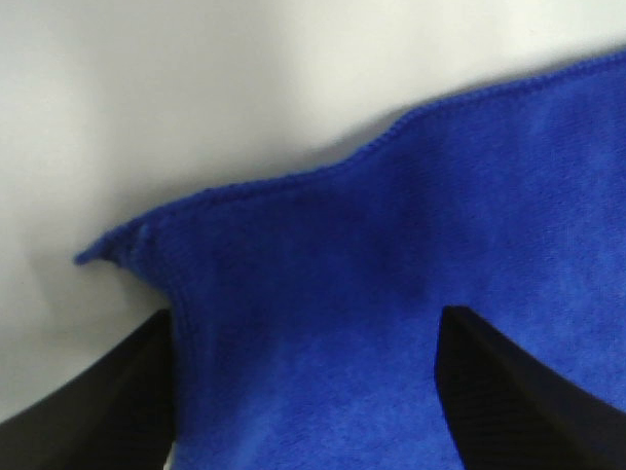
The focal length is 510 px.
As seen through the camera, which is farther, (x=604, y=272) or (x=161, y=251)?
(x=604, y=272)

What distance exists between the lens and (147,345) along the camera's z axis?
0.10 meters

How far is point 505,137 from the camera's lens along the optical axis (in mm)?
134

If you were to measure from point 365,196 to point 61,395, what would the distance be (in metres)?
0.08

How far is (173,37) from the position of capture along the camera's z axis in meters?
0.10

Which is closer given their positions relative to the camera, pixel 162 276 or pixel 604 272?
pixel 162 276

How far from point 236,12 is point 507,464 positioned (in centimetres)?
10.1

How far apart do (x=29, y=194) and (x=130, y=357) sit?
1.59 inches

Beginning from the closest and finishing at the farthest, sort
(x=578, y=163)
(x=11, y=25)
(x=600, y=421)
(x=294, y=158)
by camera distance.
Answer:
(x=600, y=421), (x=11, y=25), (x=294, y=158), (x=578, y=163)

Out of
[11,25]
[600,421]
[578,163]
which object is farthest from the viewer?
[578,163]

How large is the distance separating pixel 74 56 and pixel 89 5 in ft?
0.03

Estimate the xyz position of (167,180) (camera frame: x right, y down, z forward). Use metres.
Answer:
(-0.032, -0.012, 0.112)

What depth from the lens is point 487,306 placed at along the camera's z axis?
14.4cm

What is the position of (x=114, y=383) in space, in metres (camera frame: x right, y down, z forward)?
(-0.033, 0.024, 0.085)

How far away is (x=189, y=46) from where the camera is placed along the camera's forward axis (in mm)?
107

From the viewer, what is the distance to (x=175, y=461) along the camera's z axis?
0.12 m

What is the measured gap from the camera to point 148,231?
10.7 cm

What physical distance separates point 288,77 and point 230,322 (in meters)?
0.06

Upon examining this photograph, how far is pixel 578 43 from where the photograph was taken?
13.6 centimetres

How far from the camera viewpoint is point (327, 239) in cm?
12.3

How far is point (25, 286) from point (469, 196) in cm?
10.7

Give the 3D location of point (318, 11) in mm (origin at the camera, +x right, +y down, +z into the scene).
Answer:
(1, -50, 113)

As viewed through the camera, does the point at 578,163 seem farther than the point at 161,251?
Yes
